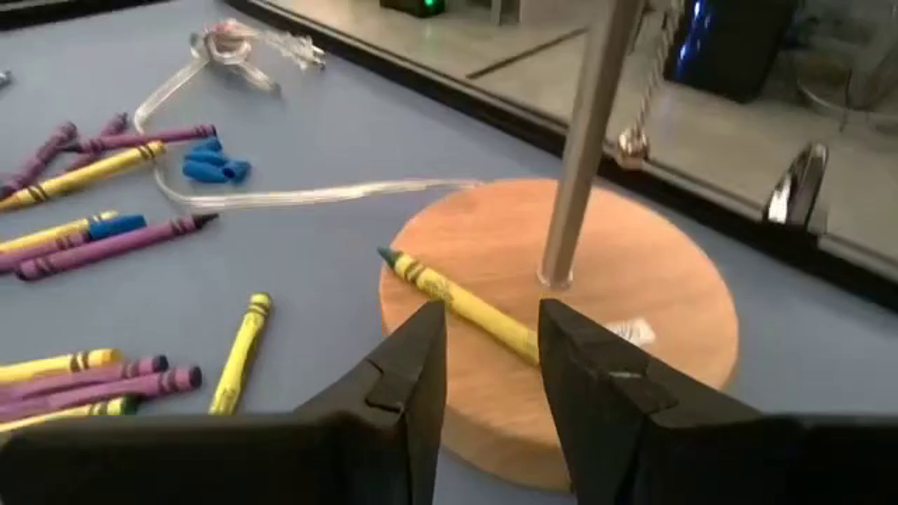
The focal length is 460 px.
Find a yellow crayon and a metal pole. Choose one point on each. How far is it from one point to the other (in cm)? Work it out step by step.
Yellow crayon: pixel (226, 399), depth ≈ 16.9 cm
Metal pole: pixel (612, 28), depth ≈ 11.5 cm
Difference in the image plane ≈ 16.7 cm
Depth difference = 16.9 - 11.5 = 5.4 cm
Total distance = √(difference in the image plane² + depth difference²) = √(16.7² + 5.4²) = 17.6 cm
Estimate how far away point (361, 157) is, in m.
0.306
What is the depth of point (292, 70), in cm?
41.5
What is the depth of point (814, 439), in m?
0.036
